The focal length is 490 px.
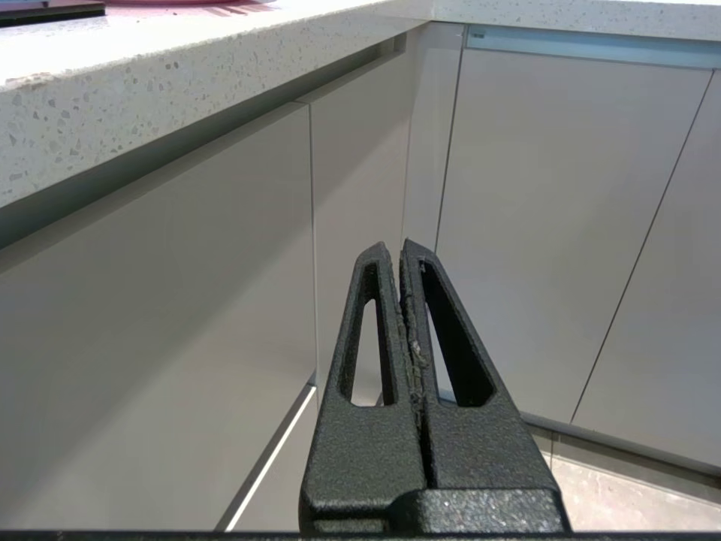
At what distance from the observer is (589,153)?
0.710 m

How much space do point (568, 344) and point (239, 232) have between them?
0.726m

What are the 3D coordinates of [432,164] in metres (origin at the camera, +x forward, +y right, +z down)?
(0.798, 0.115, -0.172)

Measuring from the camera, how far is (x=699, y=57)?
1.998ft

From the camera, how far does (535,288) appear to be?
85.5 cm

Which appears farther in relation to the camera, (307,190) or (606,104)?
(606,104)

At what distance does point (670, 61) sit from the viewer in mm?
621

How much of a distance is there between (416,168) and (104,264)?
2.077 ft

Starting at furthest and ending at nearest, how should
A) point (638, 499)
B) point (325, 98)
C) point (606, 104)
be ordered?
1. point (638, 499)
2. point (606, 104)
3. point (325, 98)

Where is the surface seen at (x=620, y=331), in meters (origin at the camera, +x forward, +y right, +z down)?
(0.842, 0.443, 0.105)

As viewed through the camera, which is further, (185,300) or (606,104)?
(606,104)

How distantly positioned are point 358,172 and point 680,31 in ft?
1.343

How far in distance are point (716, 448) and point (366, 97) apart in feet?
2.917

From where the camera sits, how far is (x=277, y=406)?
19.33 inches

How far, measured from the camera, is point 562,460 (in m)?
1.041

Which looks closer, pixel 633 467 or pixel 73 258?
pixel 73 258

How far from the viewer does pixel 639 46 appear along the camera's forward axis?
62.3 centimetres

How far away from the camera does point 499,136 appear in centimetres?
74.0

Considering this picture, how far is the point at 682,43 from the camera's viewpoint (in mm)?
608

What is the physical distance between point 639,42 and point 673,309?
0.417 metres

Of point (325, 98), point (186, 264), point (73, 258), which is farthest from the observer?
point (325, 98)

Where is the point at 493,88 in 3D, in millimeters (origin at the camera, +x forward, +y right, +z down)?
(708, 189, -261)

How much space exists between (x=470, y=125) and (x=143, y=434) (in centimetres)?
62.8
